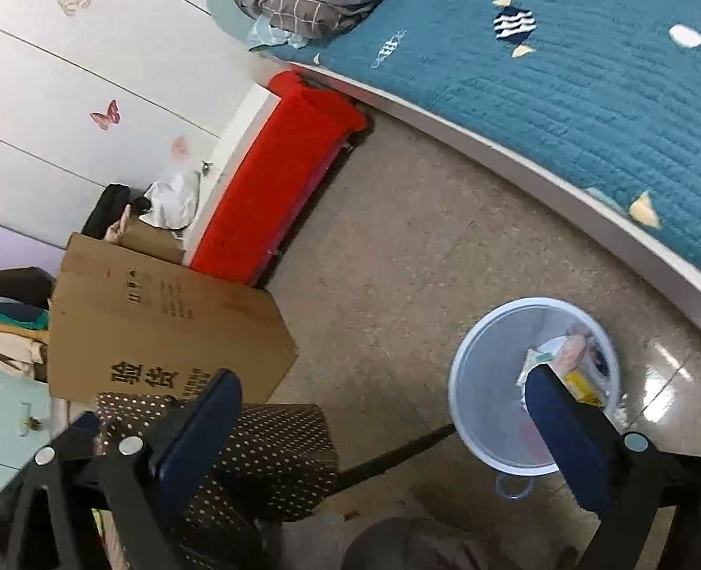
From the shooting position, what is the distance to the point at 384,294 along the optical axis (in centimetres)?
99.7

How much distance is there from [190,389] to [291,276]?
0.568 metres

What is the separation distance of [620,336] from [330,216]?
1000 millimetres

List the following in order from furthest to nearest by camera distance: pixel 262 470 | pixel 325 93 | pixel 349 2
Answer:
pixel 325 93
pixel 349 2
pixel 262 470

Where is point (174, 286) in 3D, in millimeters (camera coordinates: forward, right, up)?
(1055, -578, -9)

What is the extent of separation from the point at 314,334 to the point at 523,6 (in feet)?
3.496

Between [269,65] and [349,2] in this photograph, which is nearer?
[349,2]

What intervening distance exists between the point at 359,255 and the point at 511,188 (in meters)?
0.512

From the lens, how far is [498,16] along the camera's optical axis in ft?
1.244

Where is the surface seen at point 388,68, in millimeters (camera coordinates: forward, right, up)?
(531, 59, 377)

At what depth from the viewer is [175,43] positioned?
972 millimetres

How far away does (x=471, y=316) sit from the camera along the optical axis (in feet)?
2.580

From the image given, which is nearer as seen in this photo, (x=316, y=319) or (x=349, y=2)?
(x=349, y=2)

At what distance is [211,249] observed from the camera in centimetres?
120.7

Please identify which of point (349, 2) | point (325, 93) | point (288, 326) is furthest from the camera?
point (288, 326)

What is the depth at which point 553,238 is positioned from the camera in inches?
26.48

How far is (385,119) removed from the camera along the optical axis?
3.855ft

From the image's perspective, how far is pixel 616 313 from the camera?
54.1 cm

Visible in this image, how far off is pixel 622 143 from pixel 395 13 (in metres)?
0.565

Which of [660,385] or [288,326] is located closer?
[660,385]

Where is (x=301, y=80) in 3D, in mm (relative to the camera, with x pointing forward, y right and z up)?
(1089, -189, 714)

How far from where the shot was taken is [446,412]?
76.9cm

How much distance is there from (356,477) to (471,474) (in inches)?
14.86
